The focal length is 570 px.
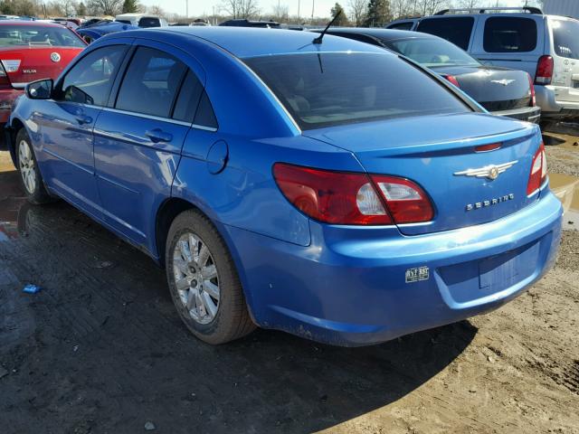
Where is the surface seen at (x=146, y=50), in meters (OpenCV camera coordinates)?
(-0.93, -1.09, 3.69)

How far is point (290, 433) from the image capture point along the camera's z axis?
2492mm

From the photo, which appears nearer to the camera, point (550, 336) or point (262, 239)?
point (262, 239)

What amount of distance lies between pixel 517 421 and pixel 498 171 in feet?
3.77

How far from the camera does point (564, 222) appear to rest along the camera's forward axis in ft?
17.3

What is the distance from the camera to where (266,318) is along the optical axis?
2.71 m

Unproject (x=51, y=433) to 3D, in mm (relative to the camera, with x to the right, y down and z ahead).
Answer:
(-1040, 946, 2473)

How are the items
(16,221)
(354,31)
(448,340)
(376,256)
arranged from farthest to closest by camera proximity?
(354,31), (16,221), (448,340), (376,256)

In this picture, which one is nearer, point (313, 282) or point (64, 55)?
point (313, 282)

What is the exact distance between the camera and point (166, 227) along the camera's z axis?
3.42m

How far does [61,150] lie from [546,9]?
30.3 metres

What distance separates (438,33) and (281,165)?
27.4ft

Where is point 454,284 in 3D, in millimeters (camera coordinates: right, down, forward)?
(726, 296, 2492)

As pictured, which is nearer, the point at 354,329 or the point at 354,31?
the point at 354,329

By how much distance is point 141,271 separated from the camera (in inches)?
162

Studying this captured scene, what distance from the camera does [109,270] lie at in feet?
13.4

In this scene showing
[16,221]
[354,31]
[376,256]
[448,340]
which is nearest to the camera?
[376,256]

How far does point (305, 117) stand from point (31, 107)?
332cm

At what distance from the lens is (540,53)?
8.43 metres

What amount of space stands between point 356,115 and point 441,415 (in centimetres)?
153

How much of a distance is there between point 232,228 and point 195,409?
860 millimetres

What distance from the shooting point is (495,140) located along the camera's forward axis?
264 centimetres

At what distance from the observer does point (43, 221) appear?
511 centimetres
